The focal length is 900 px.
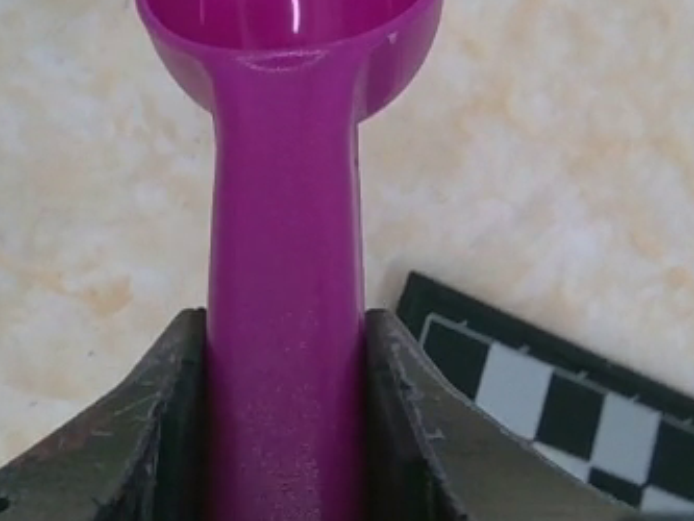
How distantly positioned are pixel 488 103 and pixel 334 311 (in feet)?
1.15

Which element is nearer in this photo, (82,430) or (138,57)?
(82,430)

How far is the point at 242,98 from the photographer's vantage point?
0.467 feet

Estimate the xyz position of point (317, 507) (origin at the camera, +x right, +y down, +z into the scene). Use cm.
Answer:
(-0.4, 3.0, 11.3)

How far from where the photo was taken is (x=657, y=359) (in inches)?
19.45

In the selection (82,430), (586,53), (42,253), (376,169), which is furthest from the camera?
(586,53)

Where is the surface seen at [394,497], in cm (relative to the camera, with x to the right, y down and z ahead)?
(0.5, 2.4, 9.6)

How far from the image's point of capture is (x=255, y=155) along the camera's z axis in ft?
0.45

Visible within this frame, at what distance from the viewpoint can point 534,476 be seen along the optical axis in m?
0.09

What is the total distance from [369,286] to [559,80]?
0.16 m

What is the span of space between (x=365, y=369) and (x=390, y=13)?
0.08 meters

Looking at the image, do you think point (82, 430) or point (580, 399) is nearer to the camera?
point (82, 430)

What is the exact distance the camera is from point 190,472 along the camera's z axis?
103mm

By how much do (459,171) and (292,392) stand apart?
338 mm

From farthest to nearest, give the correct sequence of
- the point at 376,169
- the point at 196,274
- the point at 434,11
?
the point at 376,169 > the point at 196,274 > the point at 434,11

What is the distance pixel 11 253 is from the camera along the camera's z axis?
352 mm

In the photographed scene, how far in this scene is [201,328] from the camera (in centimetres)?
13.3

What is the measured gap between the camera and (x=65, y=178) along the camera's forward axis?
36.3 centimetres

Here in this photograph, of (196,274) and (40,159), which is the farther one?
(196,274)

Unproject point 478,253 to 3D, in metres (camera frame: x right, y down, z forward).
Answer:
(0.064, -0.004, 0.448)

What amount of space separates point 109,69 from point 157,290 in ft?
0.31

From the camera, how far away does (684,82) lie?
0.52m
